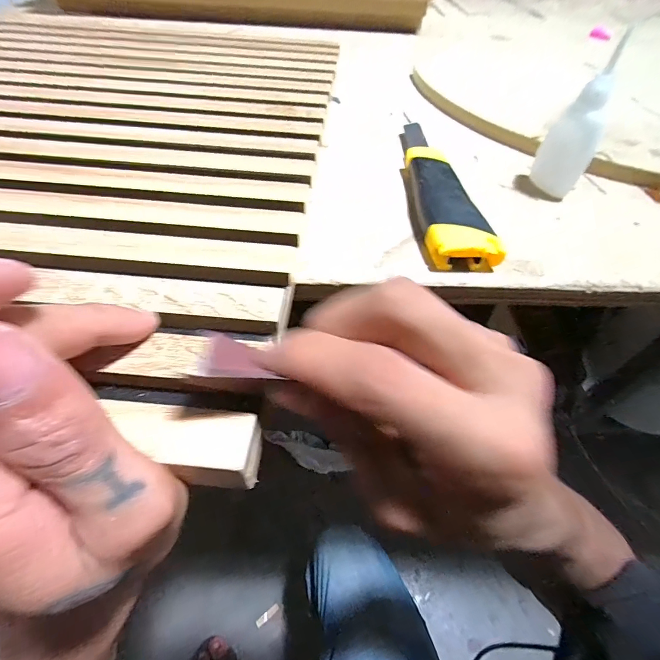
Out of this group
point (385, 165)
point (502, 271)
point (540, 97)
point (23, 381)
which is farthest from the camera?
point (540, 97)

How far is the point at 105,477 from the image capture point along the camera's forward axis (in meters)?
0.093

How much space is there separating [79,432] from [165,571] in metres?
0.903

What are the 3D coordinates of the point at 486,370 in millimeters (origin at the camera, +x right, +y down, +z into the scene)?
(46, 12, 106)

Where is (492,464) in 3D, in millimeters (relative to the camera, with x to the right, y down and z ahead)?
(43, 36, 95)

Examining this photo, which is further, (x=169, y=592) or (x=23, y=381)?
(x=169, y=592)

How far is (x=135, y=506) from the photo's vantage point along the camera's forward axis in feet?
0.320

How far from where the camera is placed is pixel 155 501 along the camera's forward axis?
0.335ft

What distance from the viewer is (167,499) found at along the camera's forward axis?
0.106m

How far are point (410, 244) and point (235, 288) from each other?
0.382 feet

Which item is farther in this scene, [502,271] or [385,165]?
[385,165]

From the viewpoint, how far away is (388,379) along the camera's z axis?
0.319 feet

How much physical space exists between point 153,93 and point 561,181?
0.327 meters

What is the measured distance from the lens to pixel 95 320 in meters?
0.122

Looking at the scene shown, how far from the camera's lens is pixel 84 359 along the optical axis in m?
0.141

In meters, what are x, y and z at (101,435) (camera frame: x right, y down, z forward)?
(-0.060, 0.028, 0.095)

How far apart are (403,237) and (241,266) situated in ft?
0.358

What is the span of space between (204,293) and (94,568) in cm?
10.4

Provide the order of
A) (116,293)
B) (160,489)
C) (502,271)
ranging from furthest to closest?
1. (502,271)
2. (116,293)
3. (160,489)

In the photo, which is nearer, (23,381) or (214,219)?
(23,381)

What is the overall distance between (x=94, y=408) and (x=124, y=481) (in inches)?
0.83

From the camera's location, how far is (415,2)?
540 millimetres

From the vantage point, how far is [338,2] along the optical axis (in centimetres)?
55.8
